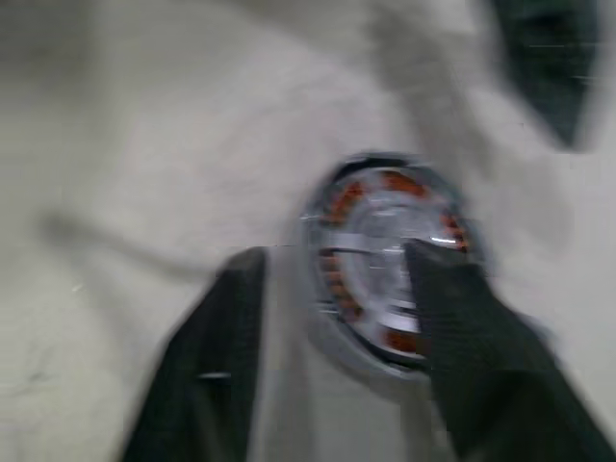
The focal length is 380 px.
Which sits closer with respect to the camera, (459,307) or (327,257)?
(459,307)

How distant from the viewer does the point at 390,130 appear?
18.4 cm

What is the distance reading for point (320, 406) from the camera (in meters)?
0.115

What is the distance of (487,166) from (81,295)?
196mm

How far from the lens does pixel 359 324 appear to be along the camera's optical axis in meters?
0.120

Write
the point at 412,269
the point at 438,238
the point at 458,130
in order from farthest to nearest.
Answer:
the point at 458,130 > the point at 438,238 > the point at 412,269

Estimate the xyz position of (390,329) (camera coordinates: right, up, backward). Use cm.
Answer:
(2.8, -3.2, -12.2)

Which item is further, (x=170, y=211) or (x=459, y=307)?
(x=170, y=211)

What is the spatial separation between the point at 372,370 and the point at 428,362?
0.045 m

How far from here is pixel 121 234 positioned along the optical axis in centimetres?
11.1

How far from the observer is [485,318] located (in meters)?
0.067

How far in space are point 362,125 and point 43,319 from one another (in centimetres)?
14.3

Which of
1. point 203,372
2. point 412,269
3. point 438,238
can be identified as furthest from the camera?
point 438,238

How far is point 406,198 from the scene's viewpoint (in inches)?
5.52

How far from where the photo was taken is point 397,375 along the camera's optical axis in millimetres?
118

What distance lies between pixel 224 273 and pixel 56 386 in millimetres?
55

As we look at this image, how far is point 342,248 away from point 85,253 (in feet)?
0.250

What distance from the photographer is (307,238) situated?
130 millimetres

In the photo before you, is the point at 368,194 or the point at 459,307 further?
the point at 368,194

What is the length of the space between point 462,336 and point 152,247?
87mm

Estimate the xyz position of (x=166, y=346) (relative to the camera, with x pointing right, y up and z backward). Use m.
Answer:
(-0.024, -0.021, -0.068)

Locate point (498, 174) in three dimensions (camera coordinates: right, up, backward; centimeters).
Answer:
(10.5, 3.1, -20.3)

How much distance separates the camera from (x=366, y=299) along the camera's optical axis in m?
0.125
